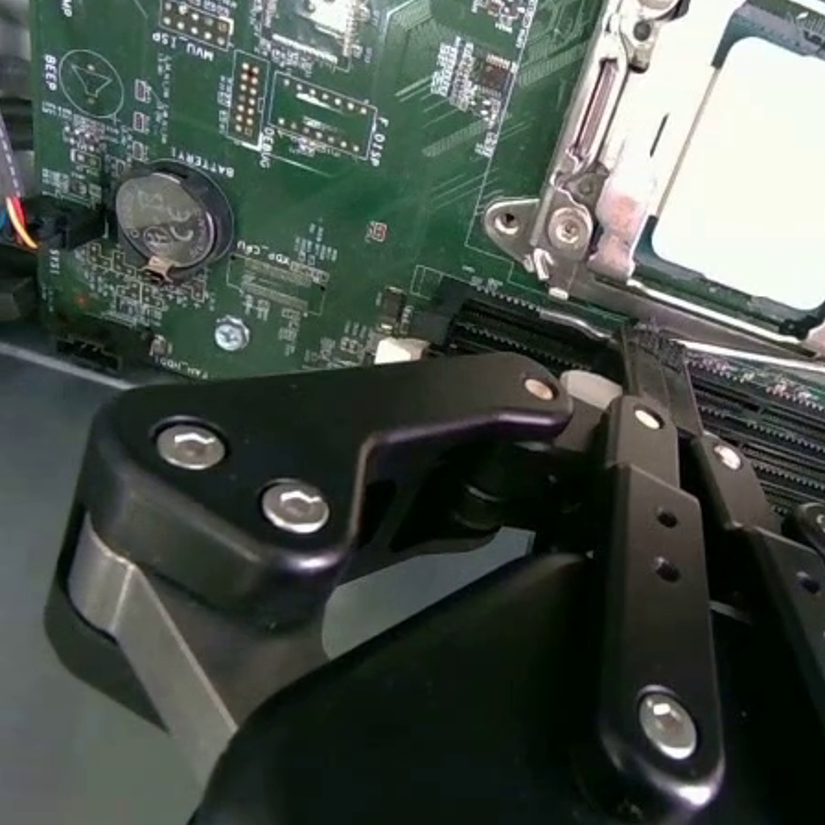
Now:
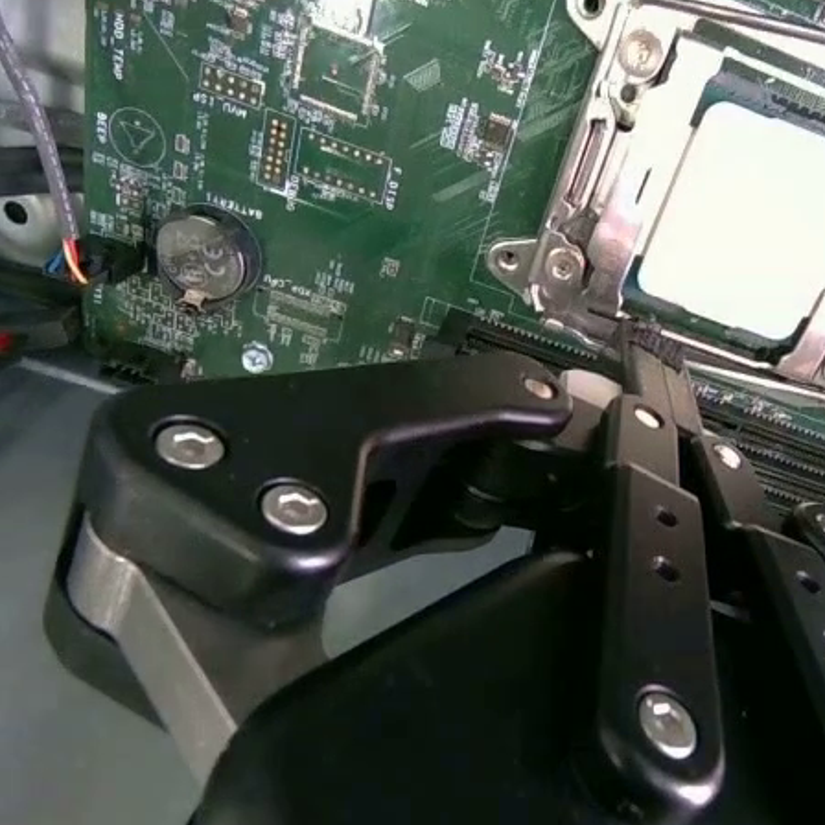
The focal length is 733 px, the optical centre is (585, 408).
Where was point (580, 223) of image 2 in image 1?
[588, 179]
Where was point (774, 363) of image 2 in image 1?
[800, 337]
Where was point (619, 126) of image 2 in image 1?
[632, 67]
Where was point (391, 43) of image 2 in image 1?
out of view
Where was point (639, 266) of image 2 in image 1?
[654, 227]
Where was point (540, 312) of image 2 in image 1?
[543, 280]
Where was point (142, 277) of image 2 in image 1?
[103, 243]
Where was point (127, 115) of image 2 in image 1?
[79, 58]
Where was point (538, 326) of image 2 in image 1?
[540, 297]
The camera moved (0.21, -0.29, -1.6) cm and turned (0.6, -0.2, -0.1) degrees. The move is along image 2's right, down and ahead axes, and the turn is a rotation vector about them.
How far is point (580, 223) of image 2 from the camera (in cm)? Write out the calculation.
Same point in image 1: (588, 179)
Lens distortion: small
With the camera's turn undone = (588, 179) rotated by (-0.6, 0.2, 0.1) degrees = (591, 187)
Disparity in y = 187 - 223 = -36 px
Pixels from centre = 187 - 408 = -221 px
Depth = (focal length × move down - pixels from centre × move ahead) / disparity = (733 × (-0.29) - (-221) × (-1.6)) / (-36) = (-212.57 - 353.6) / (-36) = -566.17 / (-36) = 15.7 cm
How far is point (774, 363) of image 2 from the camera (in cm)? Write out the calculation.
Same point in image 1: (800, 337)
Lens distortion: small
With the camera's turn undone = (800, 337) rotated by (-0.6, 0.2, 0.1) degrees = (803, 345)
Disparity in x = 803 - 774 = 29 px
Pixels from centre = 803 - 585 = 218 px
Depth = (focal length × move right - pixels from centre × move ahead) / disparity = (733 × 0.21 - 218 × (-1.6)) / 29 = (153.93 - (-348.8)) / 29 = 502.73 / 29 = 17.3 cm
